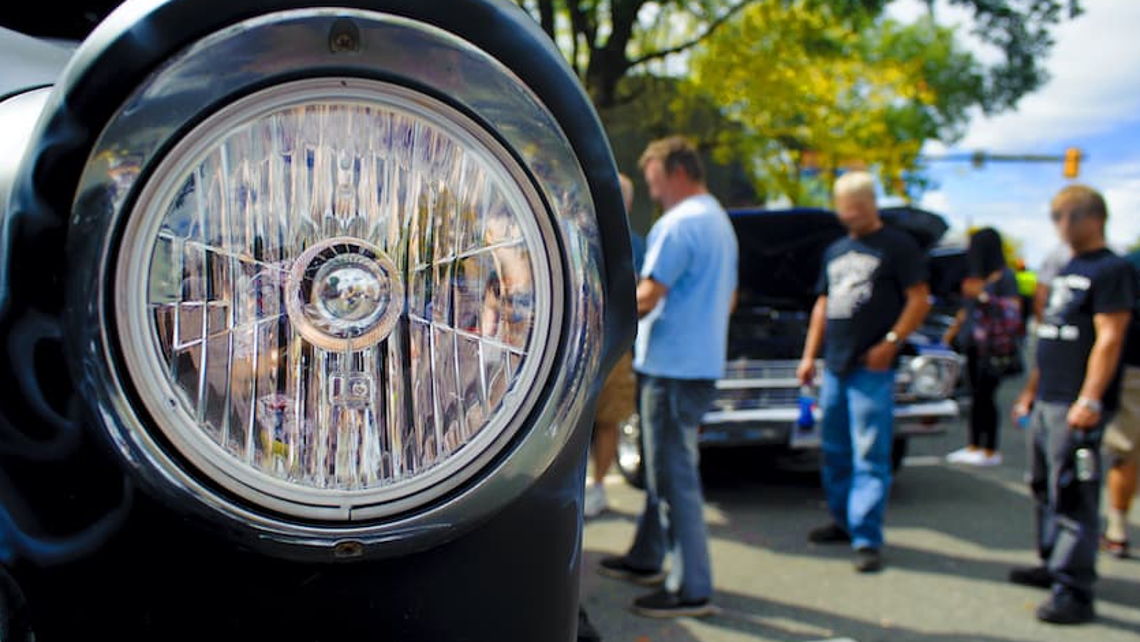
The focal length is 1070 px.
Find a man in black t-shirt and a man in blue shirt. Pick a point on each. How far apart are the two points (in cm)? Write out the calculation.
Man in black t-shirt: at (1075, 402), depth: about 405.9 cm
Man in blue shirt: at (677, 379), depth: about 390.6 cm
Difference in the image plane: about 153.4 cm
Depth difference = 405.9 - 390.6 = 15.3 cm
Straight-line distance = sqrt(difference in the image plane^2 + depth difference^2) = sqrt(153.4^2 + 15.3^2) = 154.2 cm
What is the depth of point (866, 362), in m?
4.610
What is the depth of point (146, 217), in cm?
125.5
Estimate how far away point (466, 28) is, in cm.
128.8
